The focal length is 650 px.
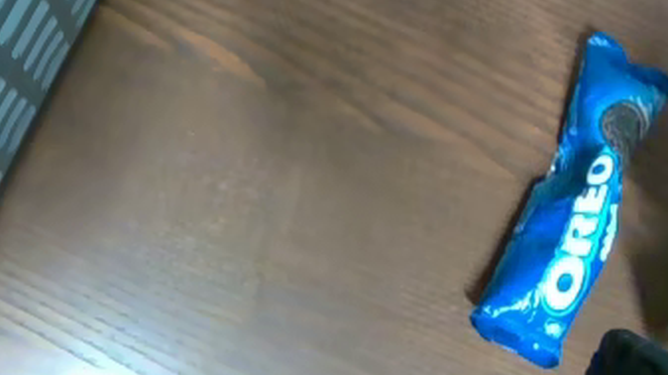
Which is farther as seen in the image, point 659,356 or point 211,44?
point 211,44

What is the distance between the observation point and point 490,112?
40.0 centimetres

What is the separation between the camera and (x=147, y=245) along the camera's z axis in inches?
14.03

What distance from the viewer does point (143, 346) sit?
0.35 meters

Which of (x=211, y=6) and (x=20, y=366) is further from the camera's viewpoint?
(x=211, y=6)

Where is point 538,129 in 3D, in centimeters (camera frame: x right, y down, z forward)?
(12.4, -3.6, 40.5)

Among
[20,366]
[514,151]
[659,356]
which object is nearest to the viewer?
[659,356]

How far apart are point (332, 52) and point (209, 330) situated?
17.6 cm

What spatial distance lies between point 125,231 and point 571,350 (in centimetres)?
26.8

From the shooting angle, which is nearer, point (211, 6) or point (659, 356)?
point (659, 356)

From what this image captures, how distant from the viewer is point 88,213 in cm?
35.1

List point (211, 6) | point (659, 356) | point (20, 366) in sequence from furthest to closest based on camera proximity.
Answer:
point (211, 6)
point (20, 366)
point (659, 356)

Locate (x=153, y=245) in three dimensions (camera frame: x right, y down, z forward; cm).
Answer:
(-10.2, 3.2, 35.7)

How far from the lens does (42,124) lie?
0.35 metres

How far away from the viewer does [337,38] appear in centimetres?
38.5

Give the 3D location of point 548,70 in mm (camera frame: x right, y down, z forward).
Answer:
(132, -74, 409)

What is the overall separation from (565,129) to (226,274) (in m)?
0.22

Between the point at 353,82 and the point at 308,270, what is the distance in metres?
0.11

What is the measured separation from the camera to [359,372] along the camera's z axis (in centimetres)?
37.4

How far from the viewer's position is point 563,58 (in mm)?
412

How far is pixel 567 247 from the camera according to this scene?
1.173 feet

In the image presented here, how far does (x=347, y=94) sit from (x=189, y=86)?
0.09 metres

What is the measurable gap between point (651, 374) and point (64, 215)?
32.3 cm
